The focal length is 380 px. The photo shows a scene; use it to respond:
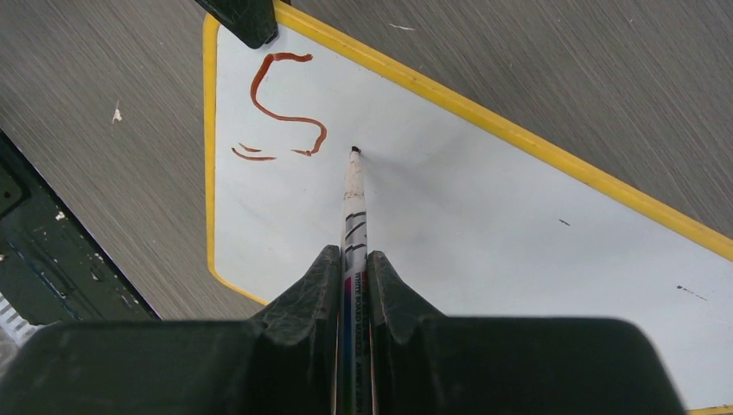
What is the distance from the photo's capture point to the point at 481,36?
361 mm

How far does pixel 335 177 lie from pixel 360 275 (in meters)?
0.080

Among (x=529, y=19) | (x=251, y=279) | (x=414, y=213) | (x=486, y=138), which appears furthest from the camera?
(x=529, y=19)

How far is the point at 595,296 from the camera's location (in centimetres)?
19.6

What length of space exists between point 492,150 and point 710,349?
0.164m

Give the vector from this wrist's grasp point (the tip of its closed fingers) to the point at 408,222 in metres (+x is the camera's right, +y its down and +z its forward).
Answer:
(0.029, -0.012, 0.057)

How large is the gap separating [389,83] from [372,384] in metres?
0.105

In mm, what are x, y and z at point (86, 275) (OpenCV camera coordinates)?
(-281, 64, 378)

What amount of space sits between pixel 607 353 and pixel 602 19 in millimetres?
439

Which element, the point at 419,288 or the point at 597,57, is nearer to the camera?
the point at 419,288

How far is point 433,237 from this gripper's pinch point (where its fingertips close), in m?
0.074

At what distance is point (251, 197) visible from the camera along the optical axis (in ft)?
0.766

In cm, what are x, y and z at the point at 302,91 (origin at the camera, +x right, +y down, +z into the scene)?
(-2.5, -5.2, 16.0)

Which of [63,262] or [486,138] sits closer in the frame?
[486,138]

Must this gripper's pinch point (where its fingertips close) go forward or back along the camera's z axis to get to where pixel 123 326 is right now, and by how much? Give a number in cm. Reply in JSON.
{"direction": "back", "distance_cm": 11.6}

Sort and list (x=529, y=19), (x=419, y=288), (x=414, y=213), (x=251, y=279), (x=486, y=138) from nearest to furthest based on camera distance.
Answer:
(x=486, y=138) → (x=414, y=213) → (x=419, y=288) → (x=251, y=279) → (x=529, y=19)

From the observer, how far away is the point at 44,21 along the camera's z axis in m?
0.358

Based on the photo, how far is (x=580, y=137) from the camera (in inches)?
14.54

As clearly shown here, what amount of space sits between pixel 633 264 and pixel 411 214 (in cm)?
10.5

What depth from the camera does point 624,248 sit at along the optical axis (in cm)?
16.4

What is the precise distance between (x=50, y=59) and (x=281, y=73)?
35.1 centimetres

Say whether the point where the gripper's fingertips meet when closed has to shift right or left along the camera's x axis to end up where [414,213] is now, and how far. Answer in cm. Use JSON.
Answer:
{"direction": "right", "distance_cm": 3.1}

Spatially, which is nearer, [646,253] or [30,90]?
[646,253]

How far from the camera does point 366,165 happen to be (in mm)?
182

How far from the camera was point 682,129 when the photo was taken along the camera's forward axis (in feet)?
1.209

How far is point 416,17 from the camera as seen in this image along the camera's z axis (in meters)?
0.359

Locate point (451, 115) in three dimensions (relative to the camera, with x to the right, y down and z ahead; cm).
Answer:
(3.5, -3.7, 14.4)
